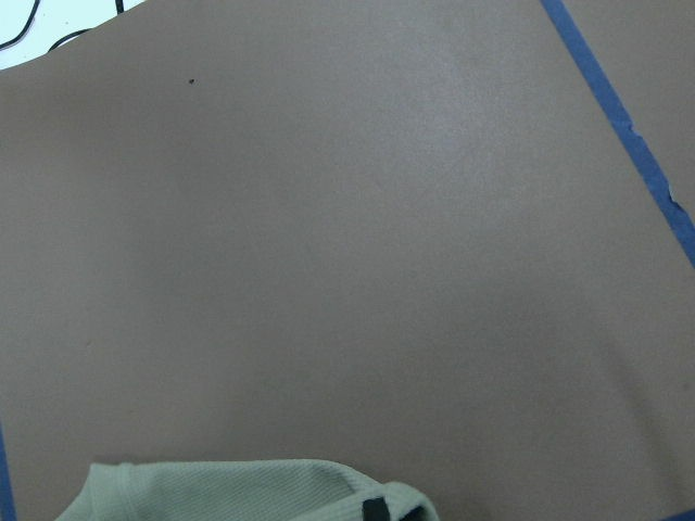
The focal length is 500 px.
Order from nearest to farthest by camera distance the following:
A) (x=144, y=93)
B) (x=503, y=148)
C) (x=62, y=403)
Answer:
(x=503, y=148), (x=62, y=403), (x=144, y=93)

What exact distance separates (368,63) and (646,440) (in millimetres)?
248

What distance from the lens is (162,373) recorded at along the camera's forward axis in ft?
0.940

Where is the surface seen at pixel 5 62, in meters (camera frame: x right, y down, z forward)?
(-0.351, -0.202, 0.511)

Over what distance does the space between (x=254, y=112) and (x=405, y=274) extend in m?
0.140

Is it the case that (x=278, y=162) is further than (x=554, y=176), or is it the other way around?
(x=278, y=162)

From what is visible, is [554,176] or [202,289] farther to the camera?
[202,289]

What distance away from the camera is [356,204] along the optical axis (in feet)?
0.936

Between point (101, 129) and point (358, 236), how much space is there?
0.636ft

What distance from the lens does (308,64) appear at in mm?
312

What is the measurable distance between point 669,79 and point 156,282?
1.004 feet

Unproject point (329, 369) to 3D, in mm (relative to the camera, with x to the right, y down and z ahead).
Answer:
(-10, 59, 267)

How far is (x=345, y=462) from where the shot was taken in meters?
0.254

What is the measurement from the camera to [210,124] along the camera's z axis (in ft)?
1.043

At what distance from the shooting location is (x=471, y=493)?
0.240 m

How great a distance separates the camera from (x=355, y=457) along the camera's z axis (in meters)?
0.254

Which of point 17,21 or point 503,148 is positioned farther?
point 17,21

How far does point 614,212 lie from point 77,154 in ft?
1.079

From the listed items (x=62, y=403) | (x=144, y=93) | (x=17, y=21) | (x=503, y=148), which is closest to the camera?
(x=503, y=148)

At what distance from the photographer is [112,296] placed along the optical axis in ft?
1.003

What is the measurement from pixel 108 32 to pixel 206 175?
0.142 metres

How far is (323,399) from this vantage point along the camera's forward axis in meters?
0.264

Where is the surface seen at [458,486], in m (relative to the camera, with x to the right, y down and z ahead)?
(0.053, 0.110, 0.242)
